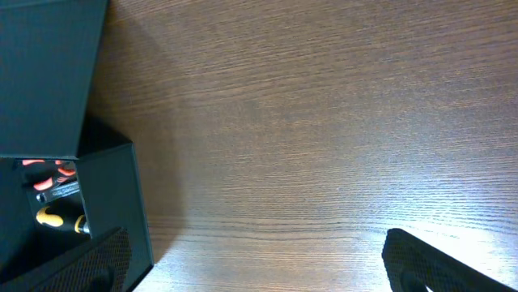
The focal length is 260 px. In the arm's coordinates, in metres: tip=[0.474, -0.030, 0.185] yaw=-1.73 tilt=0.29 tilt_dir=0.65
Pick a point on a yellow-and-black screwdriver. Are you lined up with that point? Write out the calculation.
Yellow-and-black screwdriver: pixel (61, 220)
Spot straight below the gripper: (296, 137)
Gap right in the picture ≈ -0.304 m
Gap up in the picture ≈ -0.123 m
Picture right, in the arm's axes = (cos(yaw), sin(yaw)) = (cos(-1.73), sin(-1.73)) = (-0.159, -0.987)
Picture up, in the arm's axes = (-sin(yaw), cos(yaw)) = (0.987, -0.159)
Move = gap right · picture right + gap up · picture up = -0.304 · (-0.159, -0.987) + (-0.123) · (0.987, -0.159) = (-0.073, 0.320) m
New position = tip + move = (0.474, -0.030) + (-0.073, 0.320) = (0.401, 0.290) m
Length of the move = √((-0.073)² + 0.320²) = 0.328 m
Lined up (within 0.02 m)? 0.328 ≥ 0.02, so no
